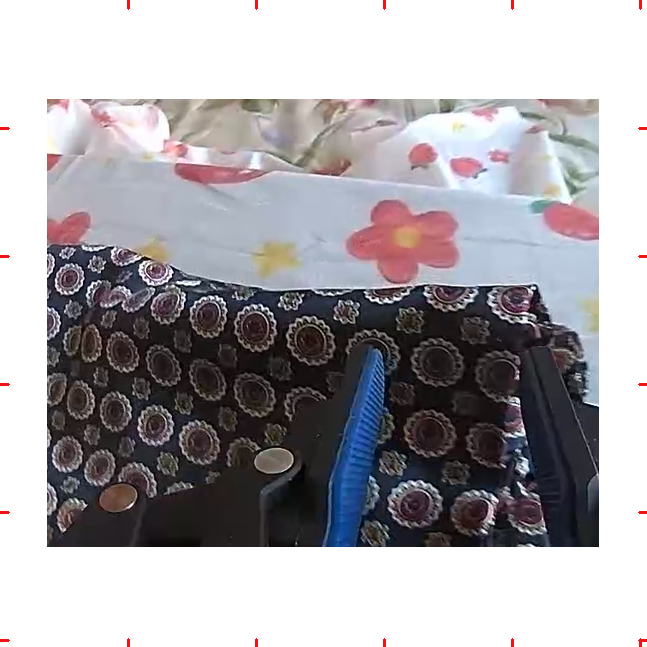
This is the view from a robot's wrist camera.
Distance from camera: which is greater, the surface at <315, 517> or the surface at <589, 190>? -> surface at <589, 190>
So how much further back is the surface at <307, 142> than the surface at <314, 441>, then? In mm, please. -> 755
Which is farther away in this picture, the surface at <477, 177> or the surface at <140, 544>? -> surface at <477, 177>
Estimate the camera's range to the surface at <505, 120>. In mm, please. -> 823
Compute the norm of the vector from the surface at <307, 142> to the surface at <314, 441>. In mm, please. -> 818
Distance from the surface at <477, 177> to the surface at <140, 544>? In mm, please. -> 768
